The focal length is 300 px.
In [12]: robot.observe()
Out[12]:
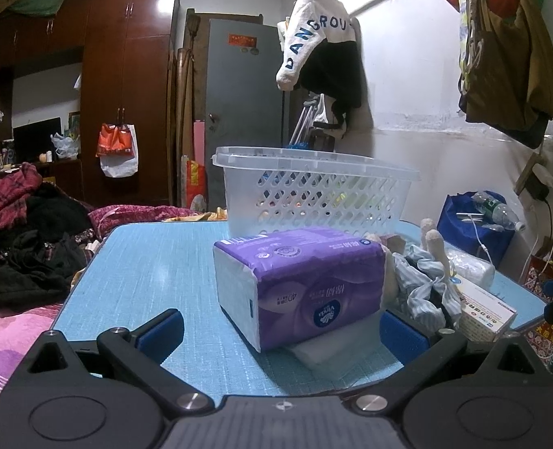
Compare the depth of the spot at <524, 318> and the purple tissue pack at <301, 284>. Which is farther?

The spot at <524, 318>.

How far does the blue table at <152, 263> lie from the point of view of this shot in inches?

Approximately 14.1 inches.

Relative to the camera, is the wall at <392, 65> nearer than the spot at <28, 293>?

No.

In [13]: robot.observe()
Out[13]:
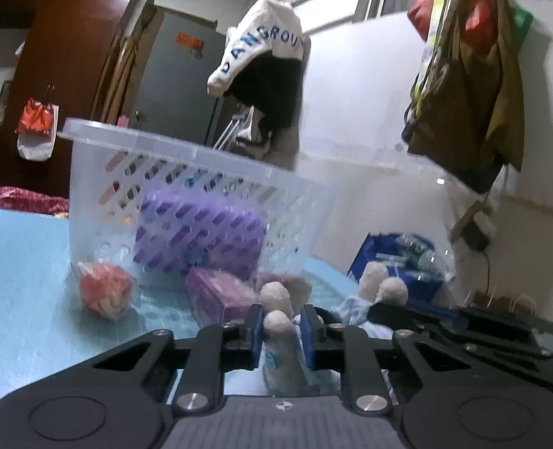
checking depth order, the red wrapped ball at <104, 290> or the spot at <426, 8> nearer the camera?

The red wrapped ball at <104, 290>.

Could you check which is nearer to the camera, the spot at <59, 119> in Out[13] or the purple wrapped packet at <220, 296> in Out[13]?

The purple wrapped packet at <220, 296> in Out[13].

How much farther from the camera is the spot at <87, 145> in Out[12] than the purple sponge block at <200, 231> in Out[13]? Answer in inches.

74.8 inches.

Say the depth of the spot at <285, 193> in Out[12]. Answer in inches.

Approximately 14.7 inches.

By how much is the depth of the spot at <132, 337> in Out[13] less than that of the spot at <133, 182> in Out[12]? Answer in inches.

85.9 inches.

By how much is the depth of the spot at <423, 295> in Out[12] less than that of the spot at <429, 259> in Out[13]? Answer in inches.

18.6 inches.

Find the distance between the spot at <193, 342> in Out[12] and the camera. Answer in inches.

Approximately 9.1 inches.

